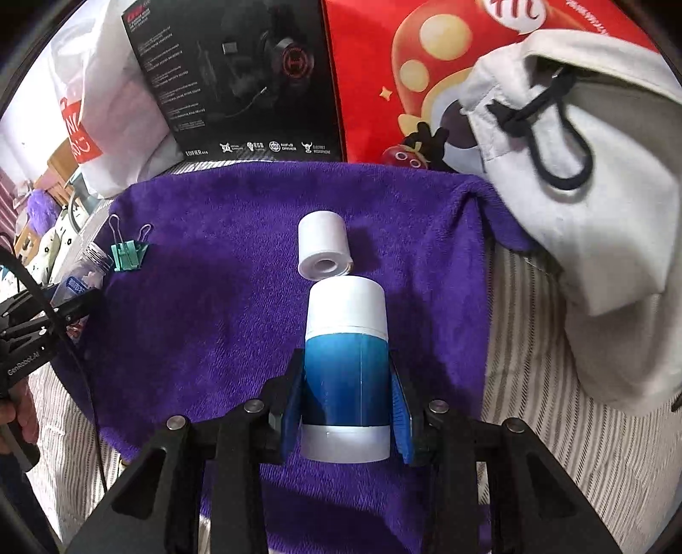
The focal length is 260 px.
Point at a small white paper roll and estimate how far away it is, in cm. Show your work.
Position in the image: (323, 251)
Edge pixels: (298, 250), (348, 240)
Size in pixels = √((348 − 298)² + (250 − 240)²) = 51 px
Actual size ≈ 2.7 cm
Depth = focal length × actual size / size in pixels = 260 × 2.7 / 51 = 13.8 cm
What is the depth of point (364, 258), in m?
0.156
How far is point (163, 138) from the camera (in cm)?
22.0
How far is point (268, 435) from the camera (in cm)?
6.5
